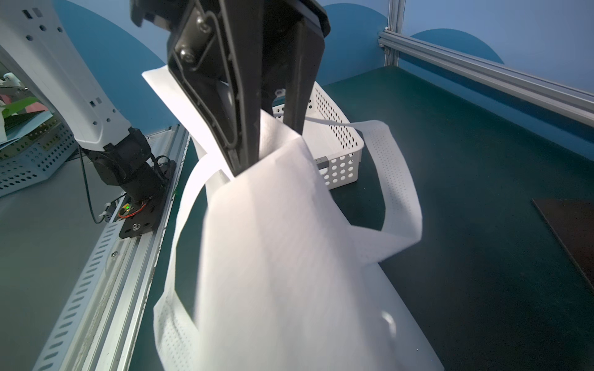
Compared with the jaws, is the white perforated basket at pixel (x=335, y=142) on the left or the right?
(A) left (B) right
(B) right
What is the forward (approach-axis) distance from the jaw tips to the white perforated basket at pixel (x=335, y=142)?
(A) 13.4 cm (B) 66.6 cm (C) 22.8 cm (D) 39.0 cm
(D) 39.0 cm
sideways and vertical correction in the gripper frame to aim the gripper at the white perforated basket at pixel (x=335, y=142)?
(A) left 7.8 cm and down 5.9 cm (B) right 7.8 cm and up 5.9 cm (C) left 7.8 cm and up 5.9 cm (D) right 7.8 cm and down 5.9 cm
(D) right 7.8 cm and down 5.9 cm
